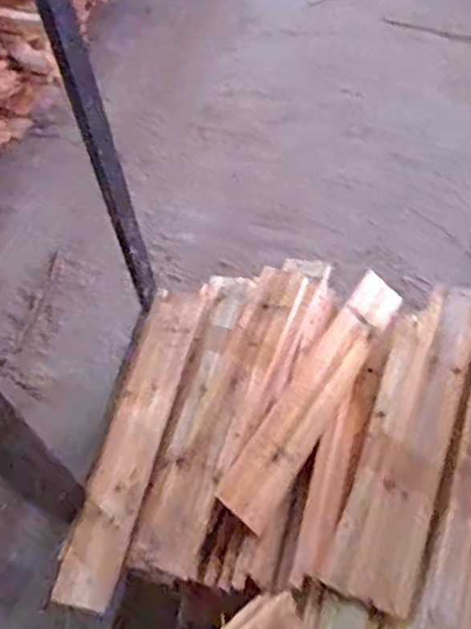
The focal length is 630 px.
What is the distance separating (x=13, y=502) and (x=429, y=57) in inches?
78.88

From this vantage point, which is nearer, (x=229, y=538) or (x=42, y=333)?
(x=229, y=538)

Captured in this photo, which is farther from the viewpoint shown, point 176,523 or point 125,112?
point 125,112

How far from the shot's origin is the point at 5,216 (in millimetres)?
2226

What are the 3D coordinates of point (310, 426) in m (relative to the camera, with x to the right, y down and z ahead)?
(0.120, 0.175, 1.028)

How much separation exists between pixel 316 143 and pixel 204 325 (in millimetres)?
1098

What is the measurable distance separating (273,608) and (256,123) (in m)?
1.69

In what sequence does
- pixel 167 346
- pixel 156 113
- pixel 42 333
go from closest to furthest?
1. pixel 167 346
2. pixel 42 333
3. pixel 156 113

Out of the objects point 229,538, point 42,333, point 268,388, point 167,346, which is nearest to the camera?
point 229,538

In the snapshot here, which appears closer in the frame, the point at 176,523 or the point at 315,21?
the point at 176,523

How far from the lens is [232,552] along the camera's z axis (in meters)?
0.93

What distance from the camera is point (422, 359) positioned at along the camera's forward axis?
107.0cm

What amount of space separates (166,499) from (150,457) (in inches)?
4.10

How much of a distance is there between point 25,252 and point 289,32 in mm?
1298

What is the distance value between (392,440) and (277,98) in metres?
1.47

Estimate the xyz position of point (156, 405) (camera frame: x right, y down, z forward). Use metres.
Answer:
(-0.134, 0.151, 1.102)

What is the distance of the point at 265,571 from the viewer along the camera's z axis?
0.93m

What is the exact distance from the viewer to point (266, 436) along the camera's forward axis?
1.00 metres

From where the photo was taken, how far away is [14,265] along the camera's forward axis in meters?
2.32

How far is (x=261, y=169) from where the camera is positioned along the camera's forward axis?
6.856ft

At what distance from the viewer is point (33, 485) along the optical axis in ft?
4.40

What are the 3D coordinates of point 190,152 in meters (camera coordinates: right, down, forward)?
(-0.160, -0.577, 2.180)

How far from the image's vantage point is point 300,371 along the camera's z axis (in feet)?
3.51
